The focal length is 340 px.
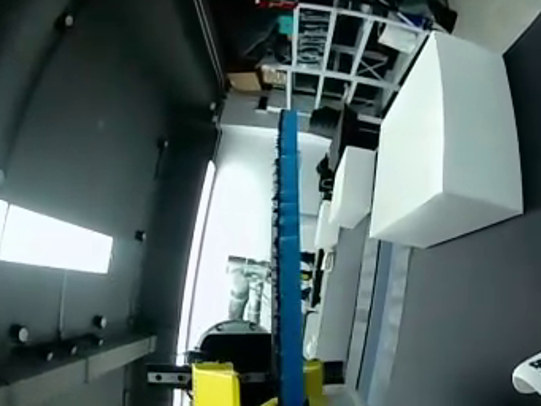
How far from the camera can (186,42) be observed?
4.05 meters

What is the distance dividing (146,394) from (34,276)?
274.7cm

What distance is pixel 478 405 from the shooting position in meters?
0.35

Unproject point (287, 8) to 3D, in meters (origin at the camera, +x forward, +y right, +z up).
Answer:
(2.877, 0.127, 1.932)

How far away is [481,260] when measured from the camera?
1.538 ft

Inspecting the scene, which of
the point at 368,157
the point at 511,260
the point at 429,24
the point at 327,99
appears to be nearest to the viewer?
the point at 511,260

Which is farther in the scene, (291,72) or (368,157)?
(291,72)

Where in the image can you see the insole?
(284, 284)

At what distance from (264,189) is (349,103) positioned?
1740 millimetres

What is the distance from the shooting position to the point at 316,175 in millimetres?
4487

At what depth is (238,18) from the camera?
307.6cm

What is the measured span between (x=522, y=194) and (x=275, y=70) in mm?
4274

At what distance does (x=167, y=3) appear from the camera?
11.150ft

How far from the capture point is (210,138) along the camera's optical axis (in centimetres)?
511.7

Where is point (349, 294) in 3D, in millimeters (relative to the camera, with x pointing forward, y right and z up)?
(1564, 392, -443)

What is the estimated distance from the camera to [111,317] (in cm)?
392.0

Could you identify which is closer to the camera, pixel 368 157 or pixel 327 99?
pixel 368 157

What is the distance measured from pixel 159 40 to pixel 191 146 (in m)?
1.87
